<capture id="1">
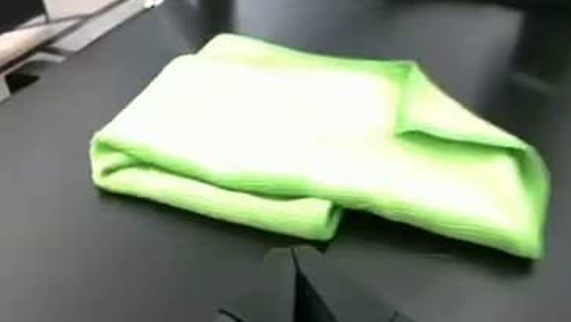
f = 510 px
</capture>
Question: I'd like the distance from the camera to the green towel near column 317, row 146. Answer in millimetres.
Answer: About 290 millimetres.

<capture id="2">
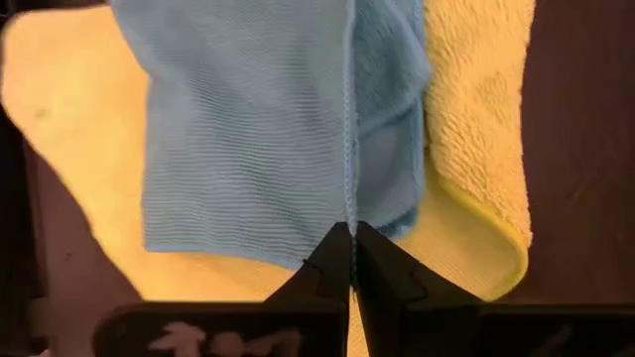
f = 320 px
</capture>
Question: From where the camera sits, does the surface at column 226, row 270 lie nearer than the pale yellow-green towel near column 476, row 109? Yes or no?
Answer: No.

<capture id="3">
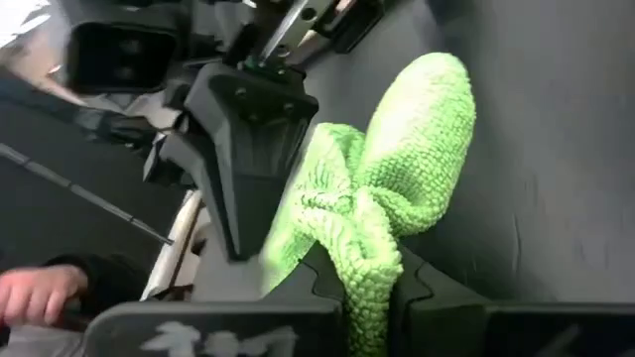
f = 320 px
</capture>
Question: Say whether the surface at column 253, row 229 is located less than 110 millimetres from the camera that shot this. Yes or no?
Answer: No.

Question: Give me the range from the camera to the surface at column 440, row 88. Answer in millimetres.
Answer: About 112 millimetres.

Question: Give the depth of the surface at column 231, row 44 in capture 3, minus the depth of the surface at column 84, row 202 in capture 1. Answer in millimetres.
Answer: -131 millimetres.

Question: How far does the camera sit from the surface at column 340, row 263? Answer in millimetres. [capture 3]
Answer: About 72 millimetres.

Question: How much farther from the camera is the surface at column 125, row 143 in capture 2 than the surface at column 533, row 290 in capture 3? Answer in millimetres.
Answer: 39 millimetres.

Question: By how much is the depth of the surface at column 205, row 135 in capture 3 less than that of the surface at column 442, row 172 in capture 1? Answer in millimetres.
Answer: 119 millimetres.

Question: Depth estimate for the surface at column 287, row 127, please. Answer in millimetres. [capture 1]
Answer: About 306 millimetres.

